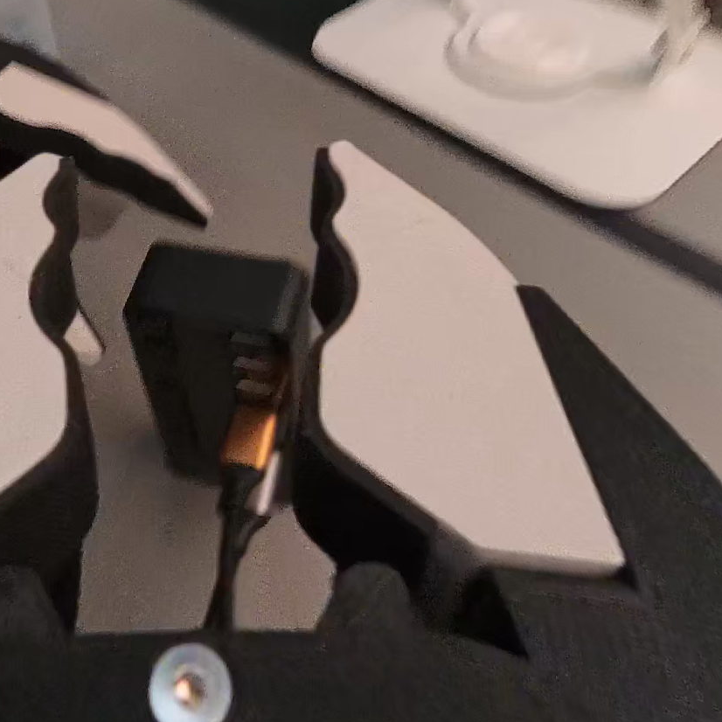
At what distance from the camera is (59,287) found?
0.315 feet

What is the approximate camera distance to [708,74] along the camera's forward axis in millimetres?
423

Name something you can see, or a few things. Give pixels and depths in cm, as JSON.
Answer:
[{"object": "copper plug", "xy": [247, 437], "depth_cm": 20.9}, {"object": "hub", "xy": [206, 342], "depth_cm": 19.6}]

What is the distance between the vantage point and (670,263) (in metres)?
0.352

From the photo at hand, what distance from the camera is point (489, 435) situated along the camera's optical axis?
8.2cm

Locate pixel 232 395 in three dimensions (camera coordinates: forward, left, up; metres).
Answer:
(0.215, 0.040, -0.009)

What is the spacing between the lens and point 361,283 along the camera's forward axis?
0.096 meters

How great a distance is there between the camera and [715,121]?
40.3 cm

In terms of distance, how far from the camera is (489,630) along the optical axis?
7.0cm

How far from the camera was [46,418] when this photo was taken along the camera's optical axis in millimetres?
73

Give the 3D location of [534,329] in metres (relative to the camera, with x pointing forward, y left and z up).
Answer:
(0.094, -0.020, 0.005)
